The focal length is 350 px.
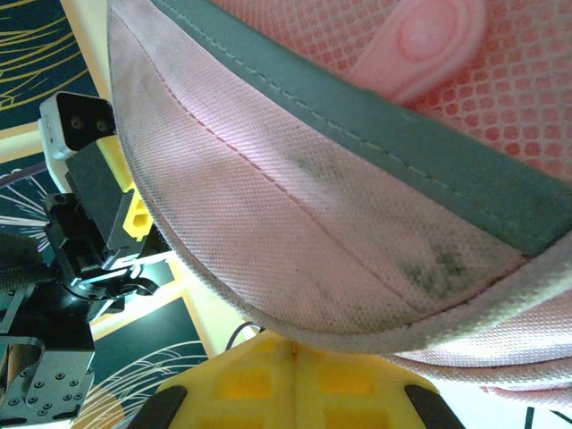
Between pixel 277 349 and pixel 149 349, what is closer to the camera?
pixel 277 349

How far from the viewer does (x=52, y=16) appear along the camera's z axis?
486mm

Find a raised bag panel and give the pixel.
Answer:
(286, 232)

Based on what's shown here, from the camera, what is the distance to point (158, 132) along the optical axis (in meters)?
0.090

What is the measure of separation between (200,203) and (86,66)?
0.565 meters

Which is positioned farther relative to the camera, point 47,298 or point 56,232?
point 47,298

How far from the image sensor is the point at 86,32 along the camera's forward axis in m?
0.511

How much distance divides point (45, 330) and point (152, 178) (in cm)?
24.6

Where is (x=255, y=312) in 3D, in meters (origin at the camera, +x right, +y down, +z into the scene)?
(-0.007, 0.021, 0.078)

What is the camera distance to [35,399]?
260 mm

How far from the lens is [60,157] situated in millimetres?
224

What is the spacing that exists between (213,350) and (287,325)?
81.0cm

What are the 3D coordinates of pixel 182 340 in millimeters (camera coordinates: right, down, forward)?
(-222, 265, 759)

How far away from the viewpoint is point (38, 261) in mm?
253

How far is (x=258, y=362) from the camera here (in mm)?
72

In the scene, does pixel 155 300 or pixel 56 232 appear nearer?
pixel 56 232

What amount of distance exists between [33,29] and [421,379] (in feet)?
2.060

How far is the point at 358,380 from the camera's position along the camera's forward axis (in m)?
0.068
